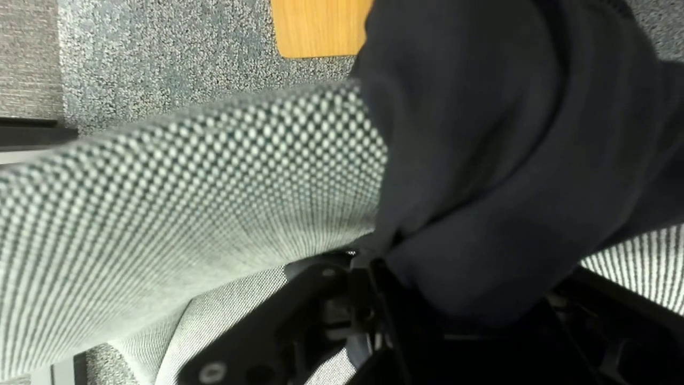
1. distance from camera to pixel (449, 309)?
roughly 96 millimetres
2. Kindly provide the distance between pixel (217, 199) and pixel (449, 309).
roughly 64 millimetres
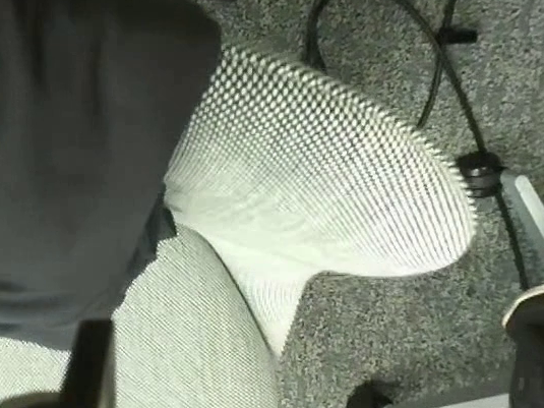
3. distance from camera to the black cloth at (10, 127)?
roughly 173 millimetres
4. Kindly provide the distance between the black cloth at (10, 127) and pixel (158, 117).
roughly 37 millimetres
